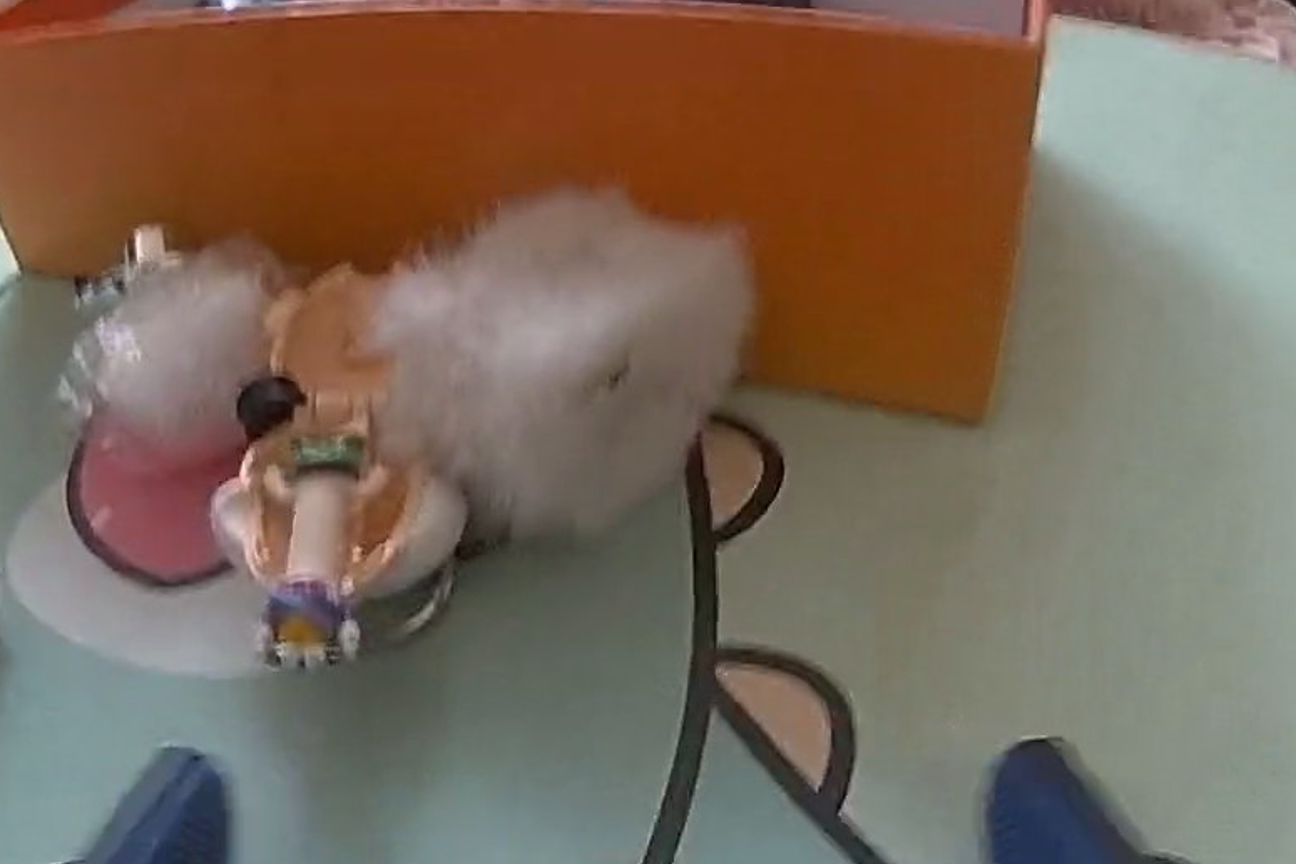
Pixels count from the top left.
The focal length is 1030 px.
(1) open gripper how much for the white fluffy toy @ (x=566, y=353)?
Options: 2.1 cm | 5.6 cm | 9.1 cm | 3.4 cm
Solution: 5.6 cm
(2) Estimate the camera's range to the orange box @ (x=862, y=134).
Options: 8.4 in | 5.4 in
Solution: 5.4 in
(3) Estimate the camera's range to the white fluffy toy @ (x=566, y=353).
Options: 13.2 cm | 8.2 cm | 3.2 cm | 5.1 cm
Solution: 13.2 cm
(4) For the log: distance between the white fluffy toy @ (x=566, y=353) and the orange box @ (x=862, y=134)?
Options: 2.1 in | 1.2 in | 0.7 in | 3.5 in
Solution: 2.1 in
